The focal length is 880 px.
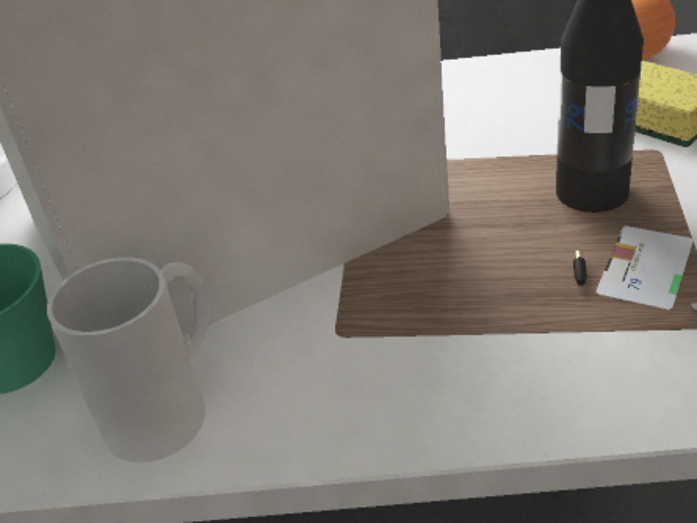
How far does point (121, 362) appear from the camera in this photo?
512mm

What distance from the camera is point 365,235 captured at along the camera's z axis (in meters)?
0.70

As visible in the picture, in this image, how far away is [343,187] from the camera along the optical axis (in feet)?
2.16

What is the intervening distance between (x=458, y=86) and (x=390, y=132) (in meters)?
0.27

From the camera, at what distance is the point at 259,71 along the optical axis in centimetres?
57.3

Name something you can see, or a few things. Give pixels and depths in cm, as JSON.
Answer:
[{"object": "sponge", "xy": [677, 104], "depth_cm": 76.0}, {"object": "bottle", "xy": [600, 74], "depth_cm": 63.5}, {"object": "card", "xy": [646, 266], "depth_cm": 65.3}]

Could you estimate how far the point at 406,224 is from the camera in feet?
2.34

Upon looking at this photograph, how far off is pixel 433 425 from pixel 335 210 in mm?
189

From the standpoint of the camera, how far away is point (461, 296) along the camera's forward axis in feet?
2.14

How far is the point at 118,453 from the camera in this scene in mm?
568

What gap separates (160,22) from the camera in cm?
52.3

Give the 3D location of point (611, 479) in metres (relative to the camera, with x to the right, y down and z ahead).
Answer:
(0.162, 0.134, 0.540)

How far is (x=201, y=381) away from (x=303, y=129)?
0.19 meters

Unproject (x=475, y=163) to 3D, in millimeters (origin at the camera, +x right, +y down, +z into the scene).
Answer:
(114, -88, 789)
